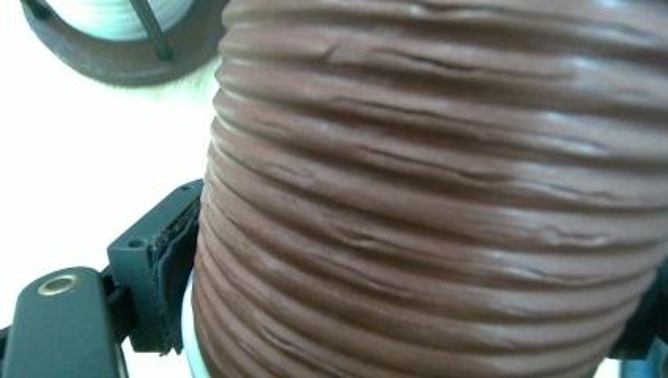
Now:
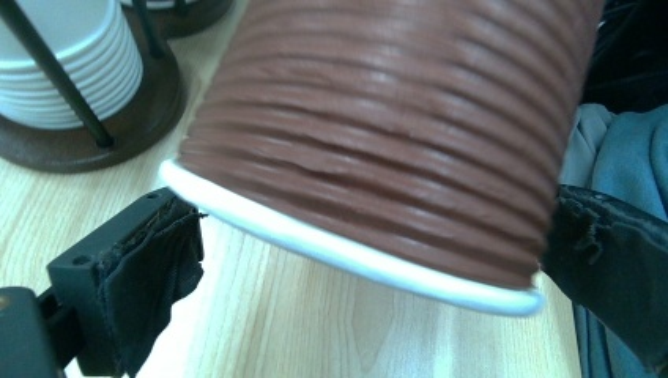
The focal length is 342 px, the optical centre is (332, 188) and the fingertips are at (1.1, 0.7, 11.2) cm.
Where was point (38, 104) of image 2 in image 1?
[106, 13]
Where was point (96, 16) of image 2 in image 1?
out of view
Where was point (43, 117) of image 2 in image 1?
[109, 27]
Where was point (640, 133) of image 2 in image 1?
out of view
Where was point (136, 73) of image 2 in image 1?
out of view
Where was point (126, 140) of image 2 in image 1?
[185, 55]
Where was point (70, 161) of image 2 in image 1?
[133, 73]
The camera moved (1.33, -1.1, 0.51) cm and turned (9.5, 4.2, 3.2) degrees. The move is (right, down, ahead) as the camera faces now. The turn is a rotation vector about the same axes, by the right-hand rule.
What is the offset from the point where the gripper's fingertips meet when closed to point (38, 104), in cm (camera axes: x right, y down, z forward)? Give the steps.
Same point in image 1: (106, 13)
Lens distortion: small
With the camera's turn undone = (106, 13) rotated by (-9.5, -4.2, -3.2) degrees = (77, 86)
Disparity in x = 77 - 38 = 39 px
Pixels from centre = 77 - 332 = -255 px
Depth = (focal length * move right - pixels from centre * move ahead) / disparity = (342 * 1.33 - (-255) * 0.51) / 39 = (454.86 - (-130.05)) / 39 = 584.91 / 39 = 15.0 cm
Right of the camera = (x - centre x) * depth / focal length = (38 - 332) * 15.0 / 342 = -12.9 cm
Down from the camera = (y - centre y) * depth / focal length = (104 - 188) * 15.0 / 342 = -3.7 cm
From the fingertips = (right, down, depth) - fingertips = (-12.9, -3.7, 15.0) - (1.1, 0.7, 11.2) = (-14.0, -4.4, 3.8) cm
Is that point where the fingertips would close? no
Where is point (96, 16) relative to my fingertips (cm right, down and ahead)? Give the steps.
Same point in image 1: out of view, so can't triangulate
Estimated depth: about 14.7 cm
Right of the camera = (x - centre x) * depth / focal length = (96 - 332) * 14.7 / 342 = -10.1 cm
Down from the camera = (y - centre y) * depth / focal length = (16 - 188) * 14.7 / 342 = -7.4 cm
From the fingertips = (right, down, depth) - fingertips = (-10.1, -7.4, 14.7) - (1.1, 0.7, 11.2) = (-11.2, -8.1, 3.5) cm
Is that point where the fingertips would close? no
